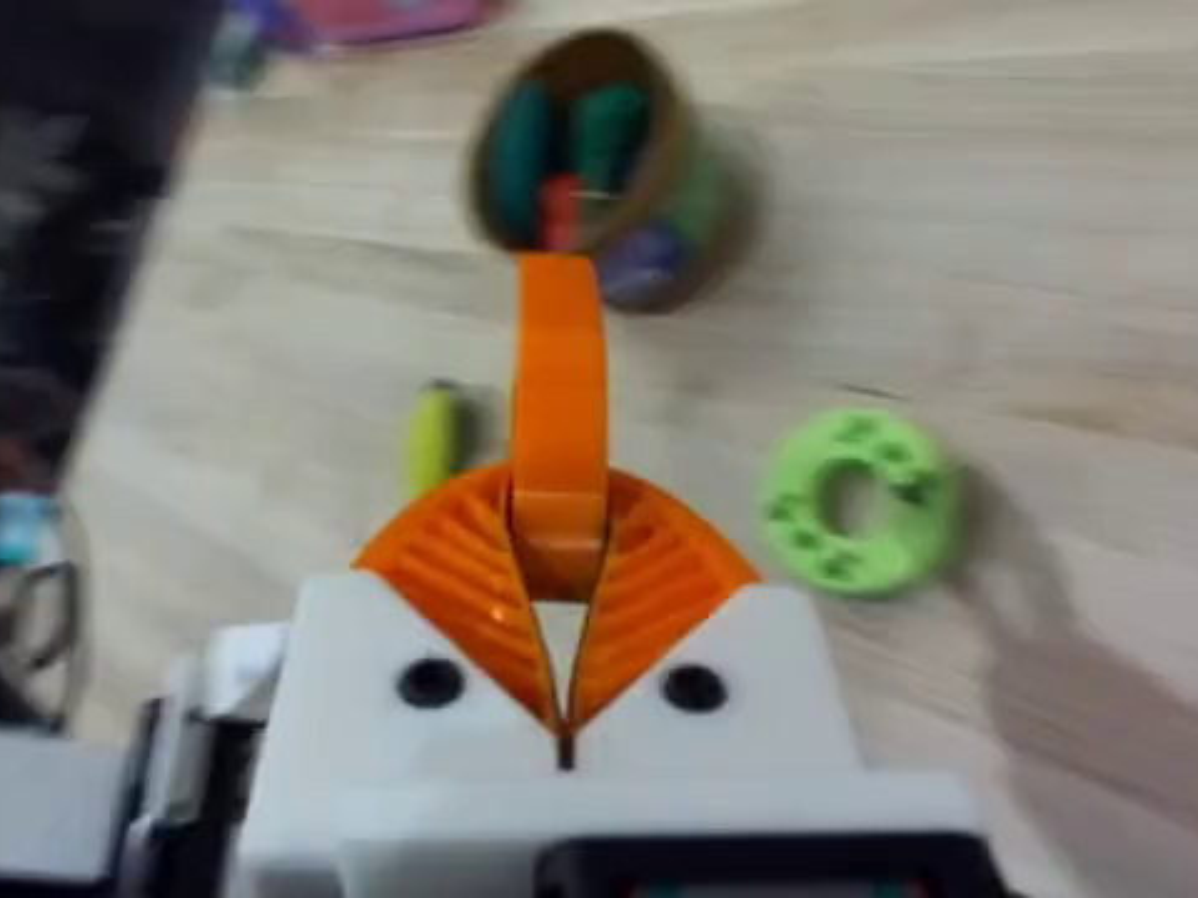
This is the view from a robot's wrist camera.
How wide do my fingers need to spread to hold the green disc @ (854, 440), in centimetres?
Edge to edge, the green disc @ (854, 440) spans 8.9 cm.
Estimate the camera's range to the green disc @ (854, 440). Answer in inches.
Relative to the camera, the green disc @ (854, 440) sits at a depth of 17.1 in.
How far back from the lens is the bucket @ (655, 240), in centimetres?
From where the picture was taken, the bucket @ (655, 240) is about 48.1 cm away.
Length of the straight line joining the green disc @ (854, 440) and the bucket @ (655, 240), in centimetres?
The green disc @ (854, 440) and the bucket @ (655, 240) sit about 14.6 cm from each other.
